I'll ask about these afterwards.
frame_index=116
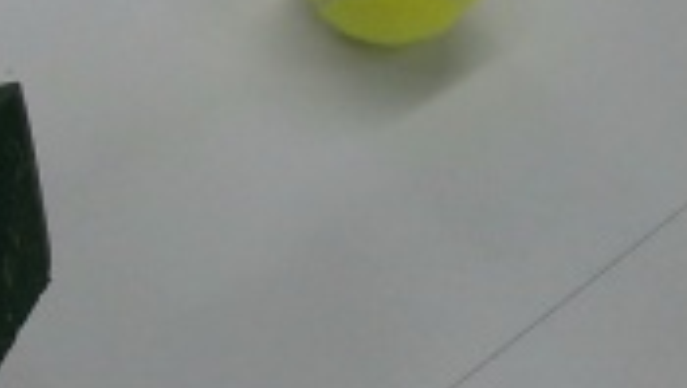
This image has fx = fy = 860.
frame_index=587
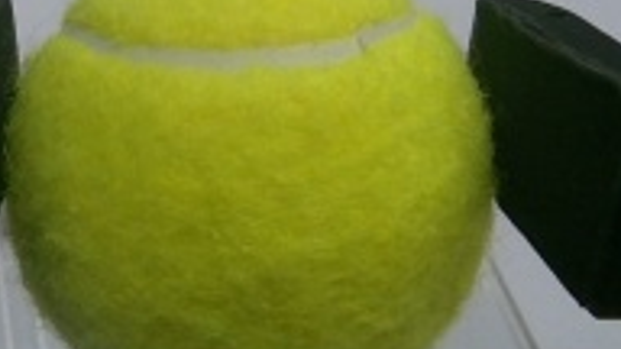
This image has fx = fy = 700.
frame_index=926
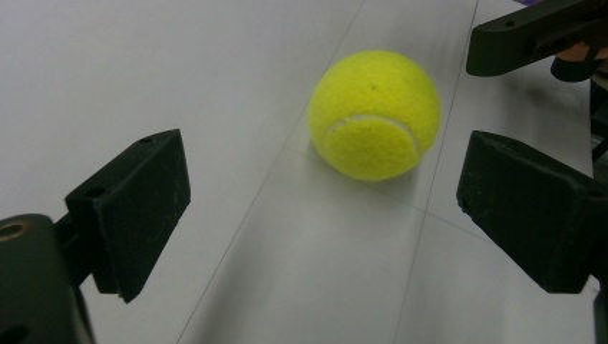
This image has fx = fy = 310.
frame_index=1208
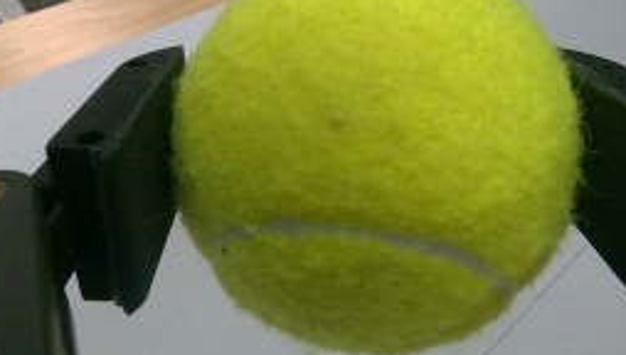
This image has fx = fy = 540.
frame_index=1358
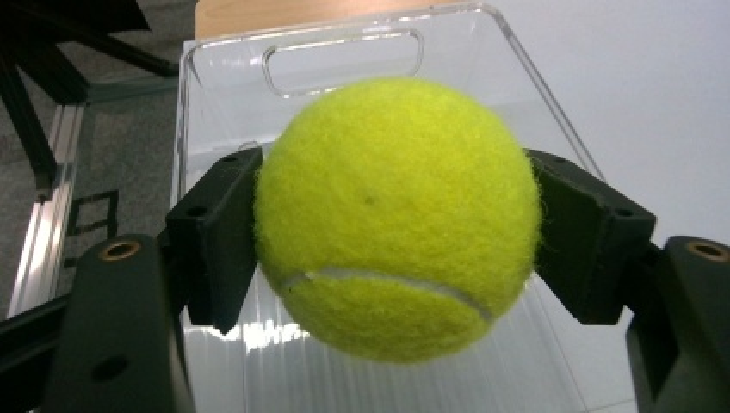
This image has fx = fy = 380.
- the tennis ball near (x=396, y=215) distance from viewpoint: 58 mm
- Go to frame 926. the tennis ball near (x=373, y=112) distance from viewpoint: 135 mm
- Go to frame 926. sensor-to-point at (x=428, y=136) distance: 146 mm
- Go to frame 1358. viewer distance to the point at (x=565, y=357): 175 mm
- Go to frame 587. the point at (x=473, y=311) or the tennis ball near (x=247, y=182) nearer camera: The tennis ball near (x=247, y=182)
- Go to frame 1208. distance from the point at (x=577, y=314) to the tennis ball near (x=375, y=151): 247 mm
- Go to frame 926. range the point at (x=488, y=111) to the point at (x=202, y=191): 211 mm
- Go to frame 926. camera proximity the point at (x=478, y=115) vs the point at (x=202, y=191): The point at (x=202, y=191)
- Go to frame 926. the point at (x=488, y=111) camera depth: 233 mm
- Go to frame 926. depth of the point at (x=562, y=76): 231 mm
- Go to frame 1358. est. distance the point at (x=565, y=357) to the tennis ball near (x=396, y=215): 163 mm
